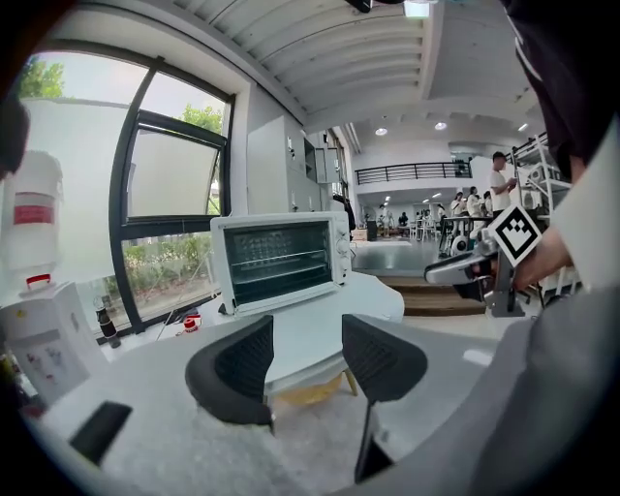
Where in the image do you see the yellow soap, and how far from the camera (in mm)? There isn't a yellow soap in this view.
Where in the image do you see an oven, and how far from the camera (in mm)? (276, 260), 432 mm
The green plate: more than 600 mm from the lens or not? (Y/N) This image doesn't seem to have a green plate in it.
